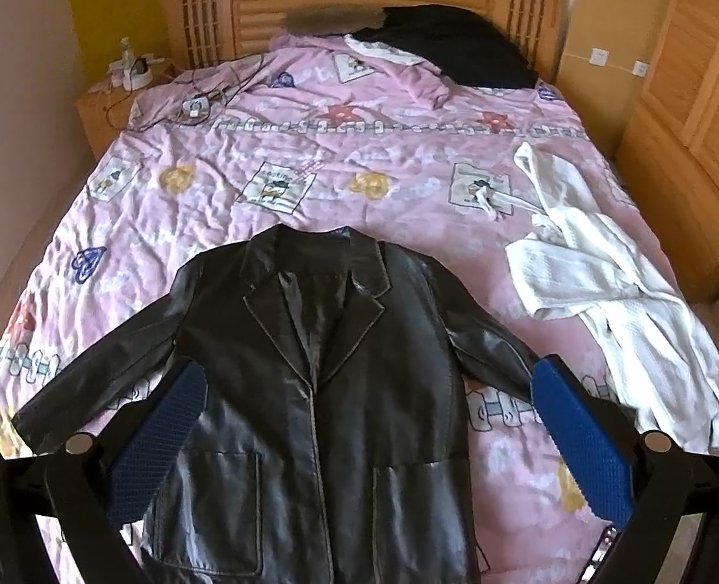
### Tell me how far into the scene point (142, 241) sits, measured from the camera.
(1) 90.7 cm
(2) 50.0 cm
1

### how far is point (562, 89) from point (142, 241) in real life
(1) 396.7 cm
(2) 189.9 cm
2

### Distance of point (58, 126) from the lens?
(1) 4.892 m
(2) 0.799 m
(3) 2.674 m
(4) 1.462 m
4

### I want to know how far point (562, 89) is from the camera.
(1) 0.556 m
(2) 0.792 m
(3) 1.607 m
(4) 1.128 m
3

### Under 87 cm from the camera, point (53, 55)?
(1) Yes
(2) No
2

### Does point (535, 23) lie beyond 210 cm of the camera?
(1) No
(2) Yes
1

